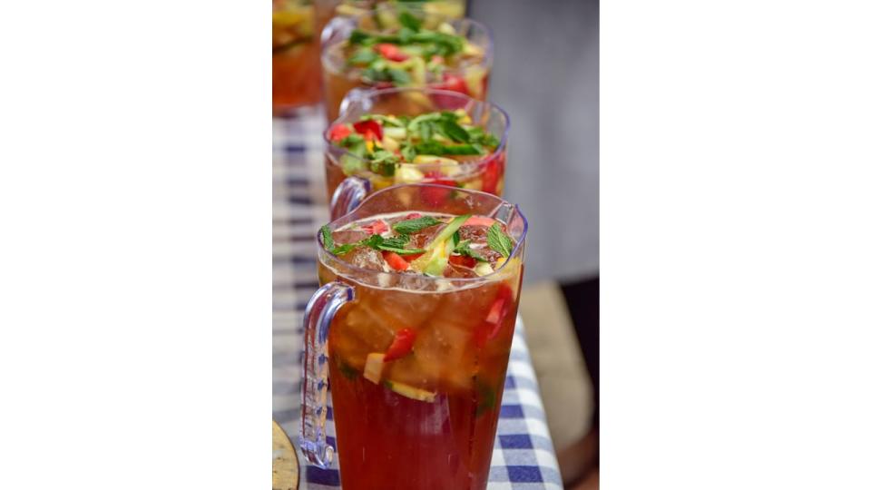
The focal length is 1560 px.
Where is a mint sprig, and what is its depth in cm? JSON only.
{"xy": [368, 242], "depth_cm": 96.1}
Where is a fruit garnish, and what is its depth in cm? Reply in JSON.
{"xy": [439, 249], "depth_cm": 95.4}
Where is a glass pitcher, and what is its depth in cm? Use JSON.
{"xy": [414, 173], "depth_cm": 111.3}
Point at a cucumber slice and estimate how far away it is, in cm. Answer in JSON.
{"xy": [410, 391], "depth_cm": 94.3}
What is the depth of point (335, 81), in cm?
136.3
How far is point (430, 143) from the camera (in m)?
1.147
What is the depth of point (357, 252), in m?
0.953
